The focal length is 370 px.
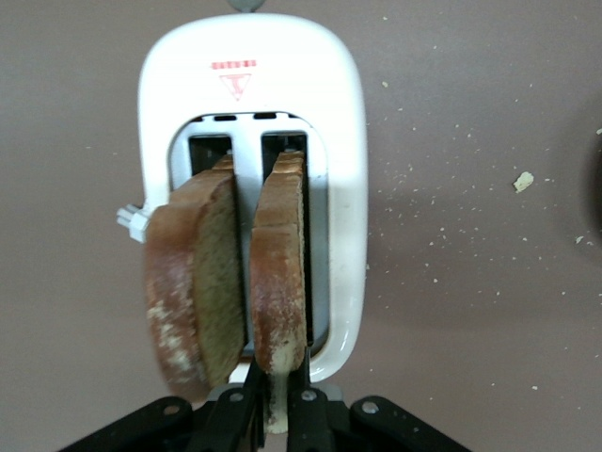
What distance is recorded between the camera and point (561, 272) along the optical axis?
0.358 metres

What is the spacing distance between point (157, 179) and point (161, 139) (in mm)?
22

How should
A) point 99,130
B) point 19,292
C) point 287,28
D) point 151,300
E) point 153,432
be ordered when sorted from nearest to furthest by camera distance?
point 153,432 → point 151,300 → point 287,28 → point 99,130 → point 19,292

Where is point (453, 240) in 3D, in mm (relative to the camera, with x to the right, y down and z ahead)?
(148, 11, 360)

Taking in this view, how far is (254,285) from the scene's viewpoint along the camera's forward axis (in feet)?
0.416

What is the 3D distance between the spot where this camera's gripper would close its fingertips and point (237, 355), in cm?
5.7

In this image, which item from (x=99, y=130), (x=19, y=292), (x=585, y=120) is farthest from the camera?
(x=19, y=292)

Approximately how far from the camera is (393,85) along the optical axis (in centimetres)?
33.0

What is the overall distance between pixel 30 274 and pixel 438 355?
0.467 m

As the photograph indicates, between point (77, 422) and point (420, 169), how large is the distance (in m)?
0.518

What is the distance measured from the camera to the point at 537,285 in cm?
36.3

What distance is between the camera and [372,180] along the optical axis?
13.91 inches

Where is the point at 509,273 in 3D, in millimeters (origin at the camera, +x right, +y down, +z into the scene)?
(206, 44, 363)

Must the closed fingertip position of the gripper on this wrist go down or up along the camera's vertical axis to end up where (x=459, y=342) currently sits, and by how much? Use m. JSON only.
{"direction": "down", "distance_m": 0.057}

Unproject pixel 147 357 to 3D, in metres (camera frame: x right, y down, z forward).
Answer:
(-0.185, 0.151, 0.429)

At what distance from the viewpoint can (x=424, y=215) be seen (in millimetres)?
357

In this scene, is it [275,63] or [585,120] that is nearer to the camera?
[275,63]

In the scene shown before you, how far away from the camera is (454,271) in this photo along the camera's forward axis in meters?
0.368

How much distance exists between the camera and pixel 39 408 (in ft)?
1.521

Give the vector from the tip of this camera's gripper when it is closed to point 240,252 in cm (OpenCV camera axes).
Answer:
(-2.8, -4.9, 5.4)

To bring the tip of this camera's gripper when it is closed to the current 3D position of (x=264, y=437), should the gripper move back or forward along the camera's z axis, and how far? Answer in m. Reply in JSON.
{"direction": "back", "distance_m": 0.026}

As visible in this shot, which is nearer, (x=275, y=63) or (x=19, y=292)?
(x=275, y=63)

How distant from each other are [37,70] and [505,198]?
47.1 centimetres

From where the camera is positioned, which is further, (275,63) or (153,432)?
(275,63)

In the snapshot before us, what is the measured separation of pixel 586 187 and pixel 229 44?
0.341 m

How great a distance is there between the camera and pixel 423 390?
0.405 metres

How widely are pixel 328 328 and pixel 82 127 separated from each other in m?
0.322
